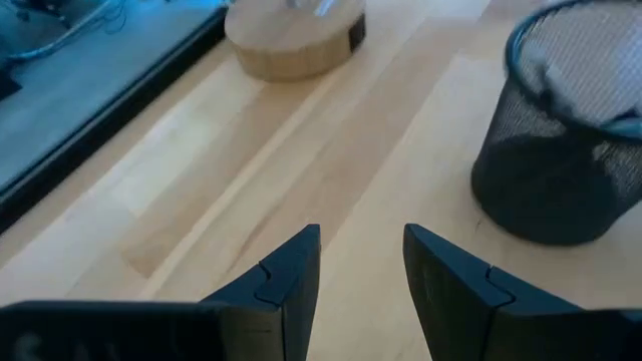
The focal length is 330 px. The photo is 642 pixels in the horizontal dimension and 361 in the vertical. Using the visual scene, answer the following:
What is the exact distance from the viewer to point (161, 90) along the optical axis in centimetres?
33.9

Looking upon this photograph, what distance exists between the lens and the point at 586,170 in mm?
141

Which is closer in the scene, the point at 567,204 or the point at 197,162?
the point at 567,204

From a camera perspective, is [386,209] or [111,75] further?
[111,75]

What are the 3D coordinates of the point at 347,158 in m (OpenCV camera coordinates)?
(0.018, -0.019, 0.254)

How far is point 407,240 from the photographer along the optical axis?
3.58 inches

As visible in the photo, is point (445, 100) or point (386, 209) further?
point (445, 100)

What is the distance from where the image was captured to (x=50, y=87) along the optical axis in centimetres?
224.0

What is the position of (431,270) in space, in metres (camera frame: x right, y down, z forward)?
(0.025, 0.020, 0.076)

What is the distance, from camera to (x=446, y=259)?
3.01 inches

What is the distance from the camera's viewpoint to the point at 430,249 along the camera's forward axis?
81 millimetres

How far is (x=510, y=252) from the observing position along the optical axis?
0.640 feet

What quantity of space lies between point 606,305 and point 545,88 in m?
0.129

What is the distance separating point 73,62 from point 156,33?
2.143 feet

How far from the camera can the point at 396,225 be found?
8.56 inches

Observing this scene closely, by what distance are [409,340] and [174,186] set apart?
0.212m

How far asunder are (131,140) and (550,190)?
1.098ft
